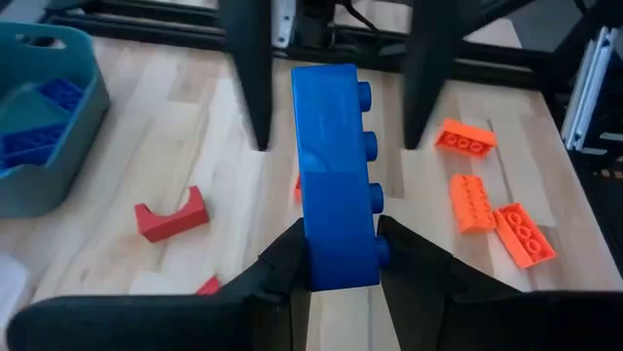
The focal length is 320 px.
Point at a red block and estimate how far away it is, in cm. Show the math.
Location: (159, 227)
Opposite edges: (137, 226), (203, 204)
Apparent span = √((203 - 137)² + (226 - 204)²) = 70 px
True span ≈ 6.1 cm
Depth = focal length × true span / apparent span = 320 × 6.1 / 70 = 27.9 cm
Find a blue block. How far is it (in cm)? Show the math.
Location: (343, 199)
Opposite edges: (330, 65), (349, 287)
Apparent span = √((349 - 330)² + (287 - 65)²) = 223 px
True span ≈ 6.3 cm
Depth = focal length × true span / apparent span = 320 × 6.3 / 223 = 9.0 cm
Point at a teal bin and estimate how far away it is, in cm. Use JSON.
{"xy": [35, 185], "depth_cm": 27.7}
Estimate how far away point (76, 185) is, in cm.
33.1
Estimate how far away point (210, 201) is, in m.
0.336
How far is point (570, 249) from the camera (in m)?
0.342
